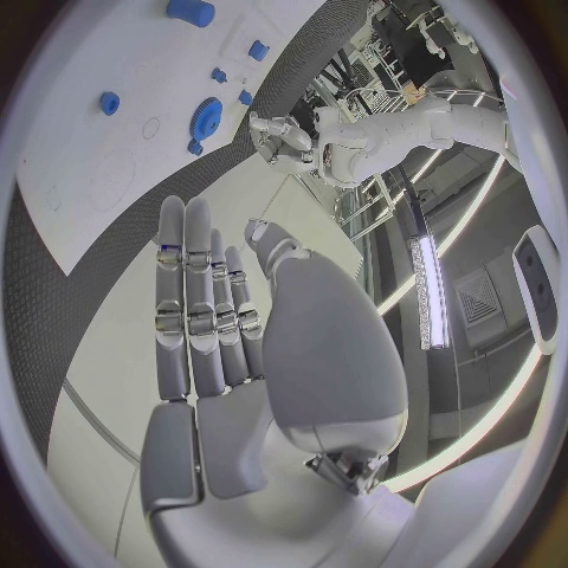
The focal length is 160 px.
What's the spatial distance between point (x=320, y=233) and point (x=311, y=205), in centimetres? Approximately 20.7cm.
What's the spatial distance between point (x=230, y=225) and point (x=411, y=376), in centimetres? Approximately 265.0cm.
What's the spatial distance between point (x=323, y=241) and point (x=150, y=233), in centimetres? Approximately 122.7cm.
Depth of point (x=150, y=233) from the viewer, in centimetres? 28.5cm from the camera.
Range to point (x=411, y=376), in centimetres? Looks like 164.9cm.
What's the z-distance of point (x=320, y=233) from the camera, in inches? Maybe 51.0in.
